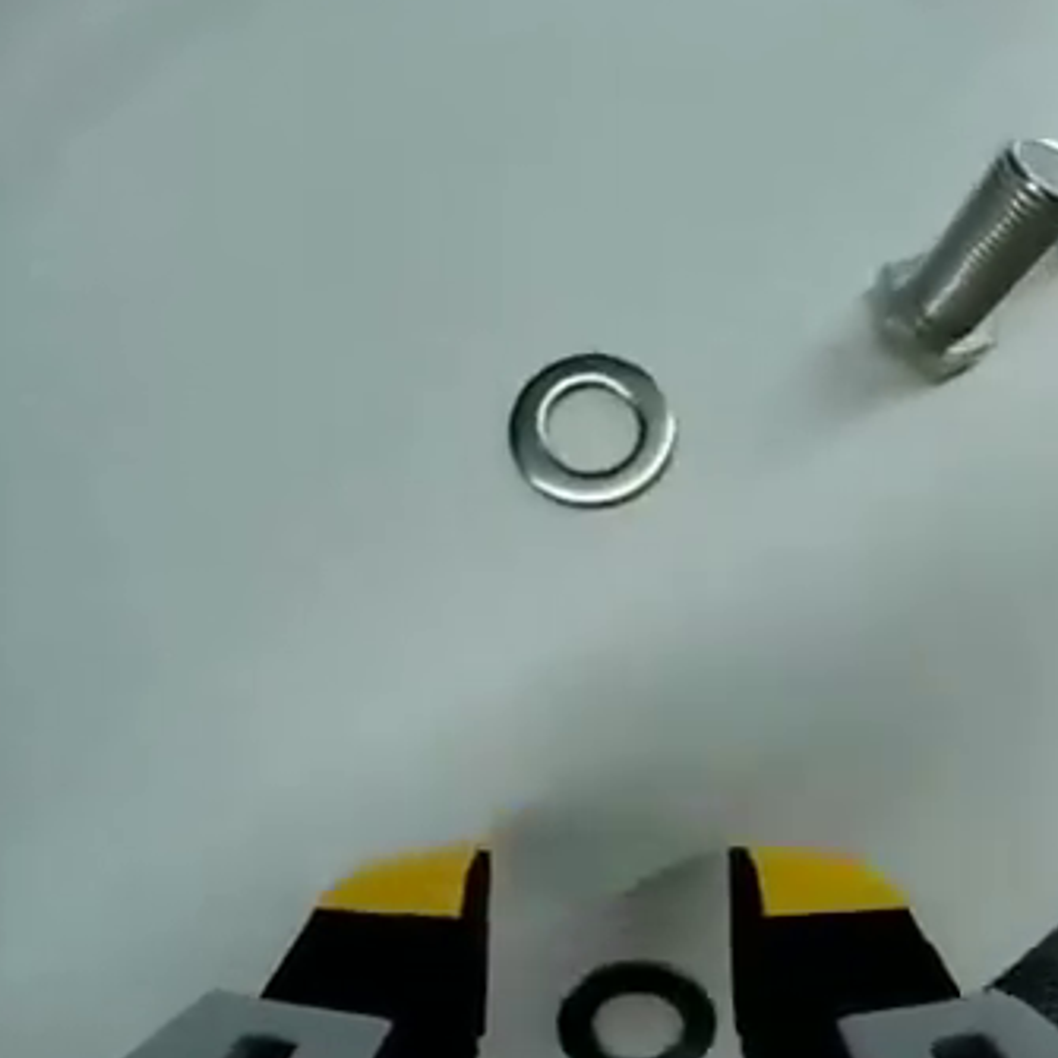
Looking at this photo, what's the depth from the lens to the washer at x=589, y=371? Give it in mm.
152 mm.
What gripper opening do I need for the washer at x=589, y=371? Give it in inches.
1.5 in.
